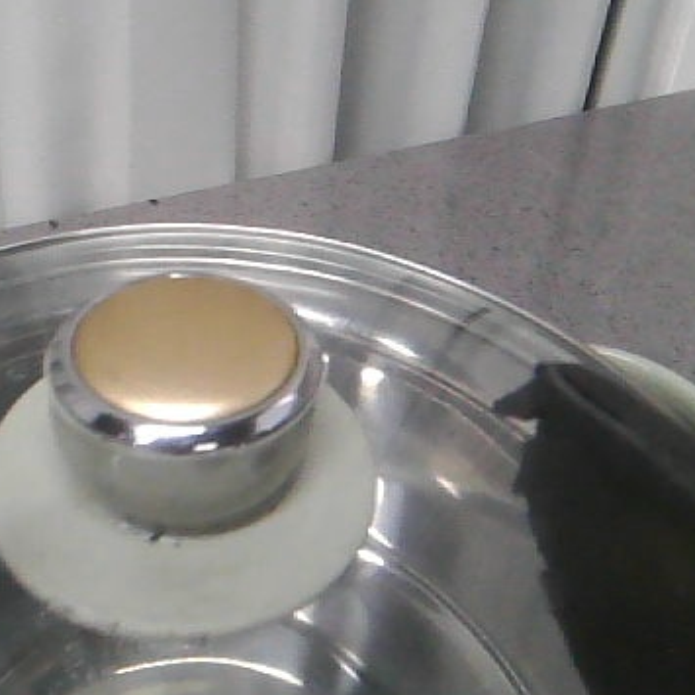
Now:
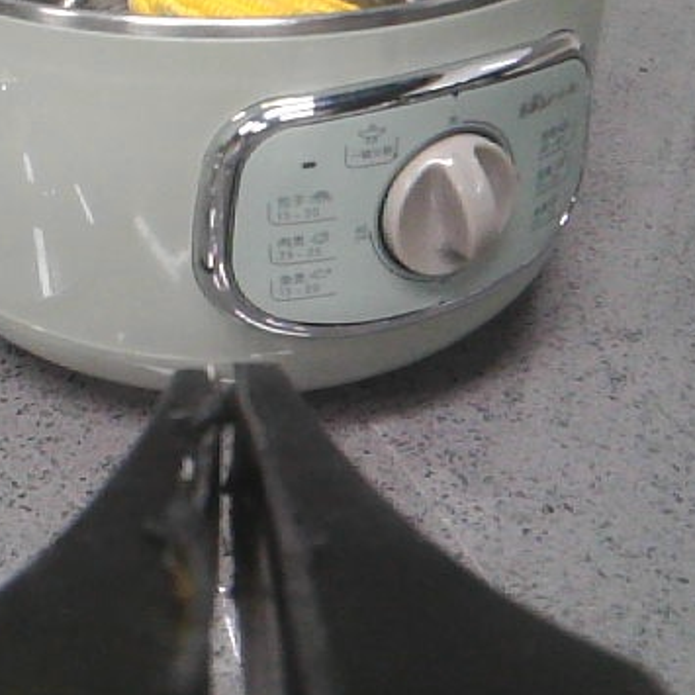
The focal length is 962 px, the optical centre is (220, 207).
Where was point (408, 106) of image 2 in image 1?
out of view
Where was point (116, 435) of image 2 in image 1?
out of view
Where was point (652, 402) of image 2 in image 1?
out of view
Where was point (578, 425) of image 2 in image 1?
out of view
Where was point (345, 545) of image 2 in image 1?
on the gripper
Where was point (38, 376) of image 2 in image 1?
out of view
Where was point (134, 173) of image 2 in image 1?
out of view
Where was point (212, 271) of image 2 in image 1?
out of view
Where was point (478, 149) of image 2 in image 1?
out of view
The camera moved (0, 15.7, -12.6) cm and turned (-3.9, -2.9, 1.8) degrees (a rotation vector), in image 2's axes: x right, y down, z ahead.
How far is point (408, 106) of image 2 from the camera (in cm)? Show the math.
In image 1: out of view, so can't triangulate
Estimated depth ≈ 23.6 cm
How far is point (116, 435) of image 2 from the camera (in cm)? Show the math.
In image 1: out of view, so can't triangulate
Estimated depth ≈ 31.3 cm
